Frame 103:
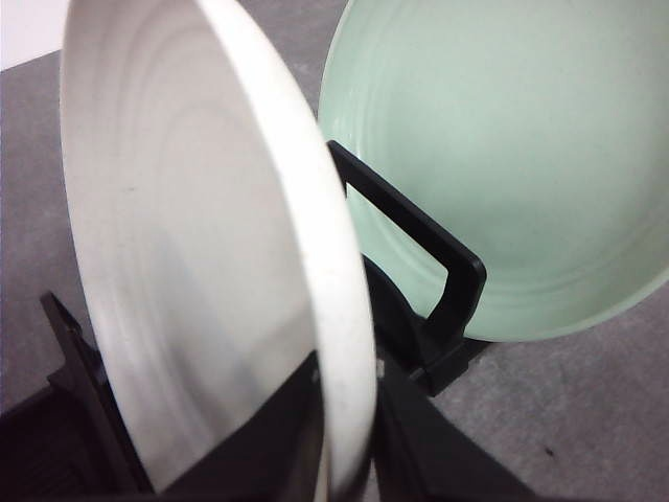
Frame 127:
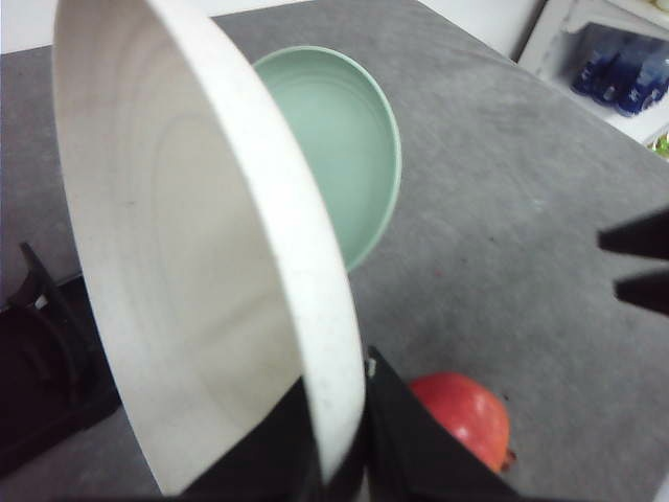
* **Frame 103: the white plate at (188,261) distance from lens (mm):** 196
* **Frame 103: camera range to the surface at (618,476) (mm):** 211
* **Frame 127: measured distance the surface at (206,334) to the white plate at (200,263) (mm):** 34
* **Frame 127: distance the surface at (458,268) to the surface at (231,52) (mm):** 448
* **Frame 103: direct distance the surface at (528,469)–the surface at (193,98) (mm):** 207
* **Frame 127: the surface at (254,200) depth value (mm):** 69
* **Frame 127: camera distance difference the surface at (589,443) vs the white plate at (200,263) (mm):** 213
